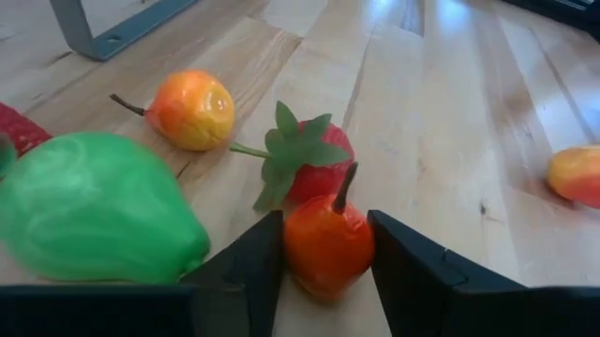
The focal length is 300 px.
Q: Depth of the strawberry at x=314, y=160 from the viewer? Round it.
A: 4 in
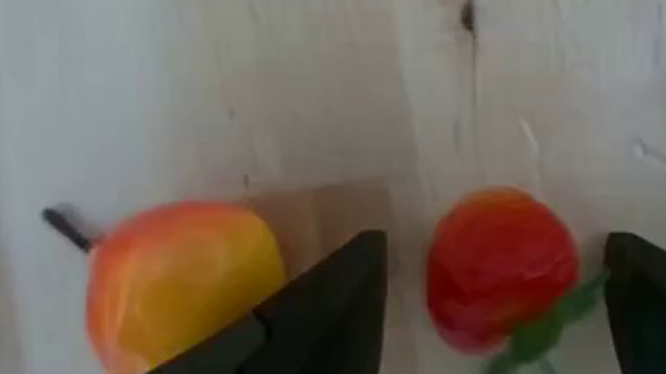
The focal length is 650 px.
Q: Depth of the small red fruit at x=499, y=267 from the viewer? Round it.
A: 4 in
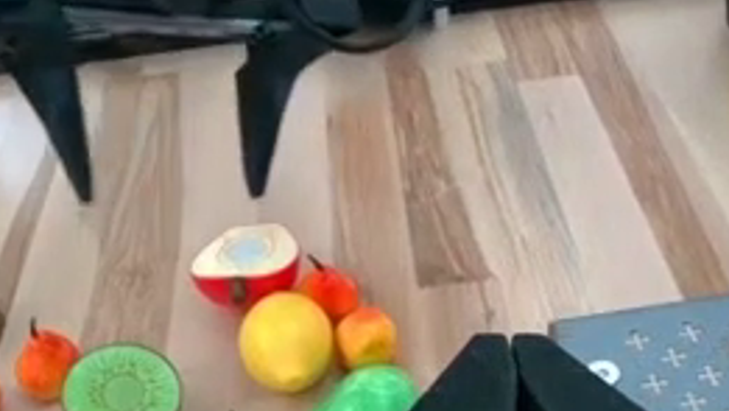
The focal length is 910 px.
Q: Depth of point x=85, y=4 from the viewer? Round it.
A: 16 in
